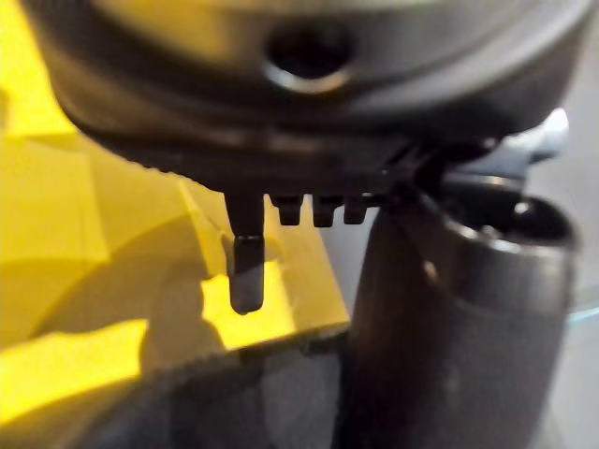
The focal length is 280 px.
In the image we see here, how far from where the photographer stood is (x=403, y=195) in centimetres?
5.5

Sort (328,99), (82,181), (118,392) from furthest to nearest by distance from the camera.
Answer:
(82,181)
(118,392)
(328,99)

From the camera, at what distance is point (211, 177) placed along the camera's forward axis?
0.233 feet

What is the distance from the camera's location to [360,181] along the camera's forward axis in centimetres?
6.5

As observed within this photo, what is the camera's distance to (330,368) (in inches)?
3.08

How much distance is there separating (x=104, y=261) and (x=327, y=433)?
109mm

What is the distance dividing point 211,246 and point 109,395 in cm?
8.2

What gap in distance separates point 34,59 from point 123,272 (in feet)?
0.317

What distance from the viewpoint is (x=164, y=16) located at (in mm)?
40

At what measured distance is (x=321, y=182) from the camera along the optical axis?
68mm

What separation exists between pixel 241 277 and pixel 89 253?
61 millimetres

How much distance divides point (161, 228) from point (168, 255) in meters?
0.013

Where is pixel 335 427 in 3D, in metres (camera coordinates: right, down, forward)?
(0.007, 0.054, 0.080)

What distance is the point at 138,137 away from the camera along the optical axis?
5.7 centimetres

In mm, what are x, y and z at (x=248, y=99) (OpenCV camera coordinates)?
(-11, -24, 47)

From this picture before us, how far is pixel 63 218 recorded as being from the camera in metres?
0.112

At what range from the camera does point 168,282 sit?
12.8 centimetres

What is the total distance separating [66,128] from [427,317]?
154 mm

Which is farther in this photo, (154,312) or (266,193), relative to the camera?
(154,312)

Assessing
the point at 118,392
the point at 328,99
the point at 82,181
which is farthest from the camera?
the point at 82,181

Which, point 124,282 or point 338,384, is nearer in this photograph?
point 338,384

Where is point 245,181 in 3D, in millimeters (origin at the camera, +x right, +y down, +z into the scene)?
(-17, -15, 73)

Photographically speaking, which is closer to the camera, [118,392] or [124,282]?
[118,392]
